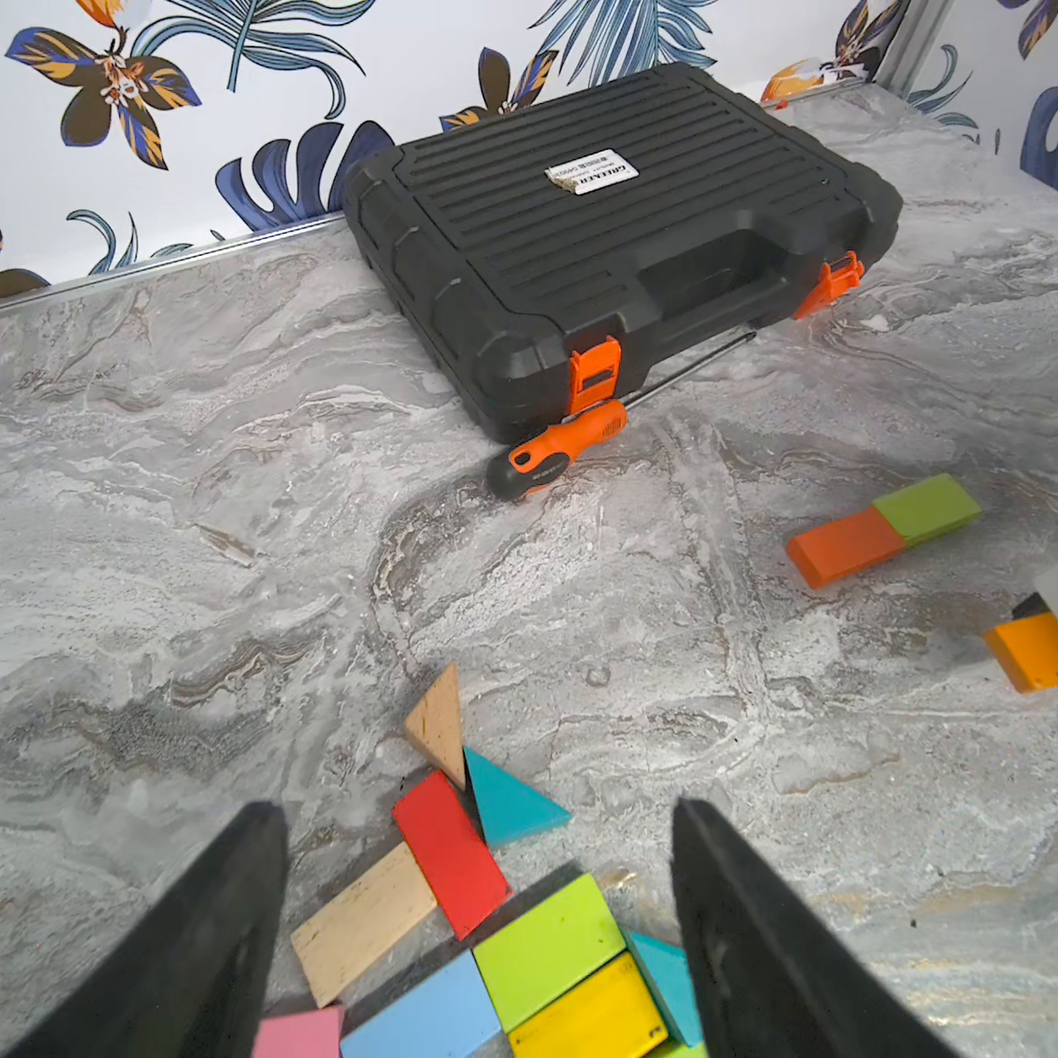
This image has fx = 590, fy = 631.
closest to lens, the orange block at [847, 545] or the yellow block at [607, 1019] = yellow block
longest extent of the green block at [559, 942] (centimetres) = 6
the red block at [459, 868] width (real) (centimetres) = 3
